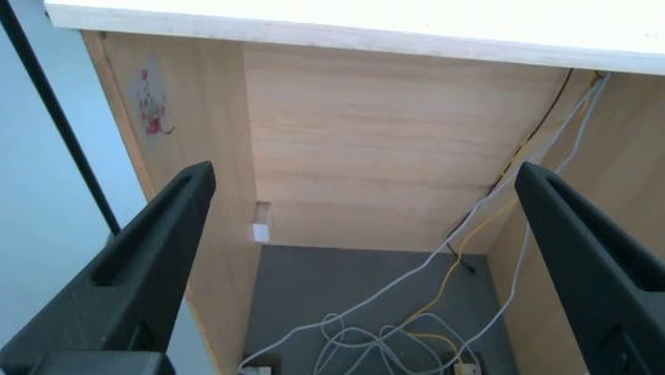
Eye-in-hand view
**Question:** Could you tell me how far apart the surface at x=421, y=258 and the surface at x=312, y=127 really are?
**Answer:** 606 mm.

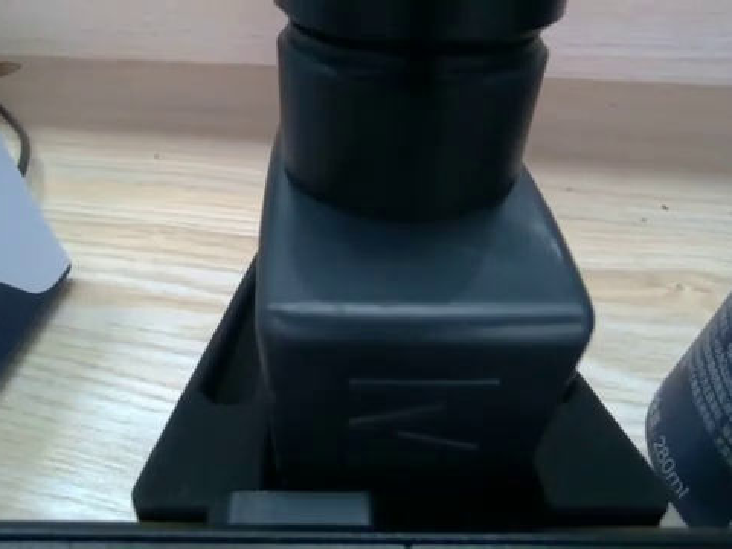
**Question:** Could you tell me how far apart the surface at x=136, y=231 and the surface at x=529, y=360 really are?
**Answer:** 230 mm.

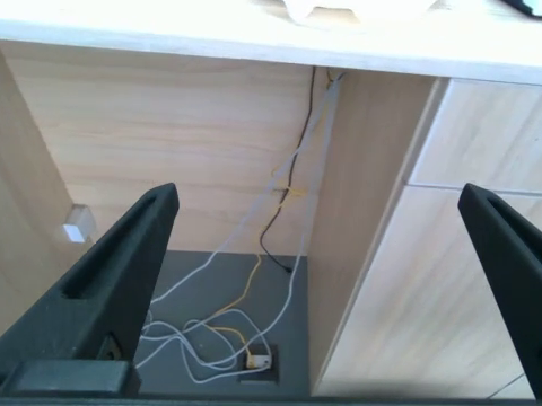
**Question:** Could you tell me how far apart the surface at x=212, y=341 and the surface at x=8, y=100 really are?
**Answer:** 822 mm.

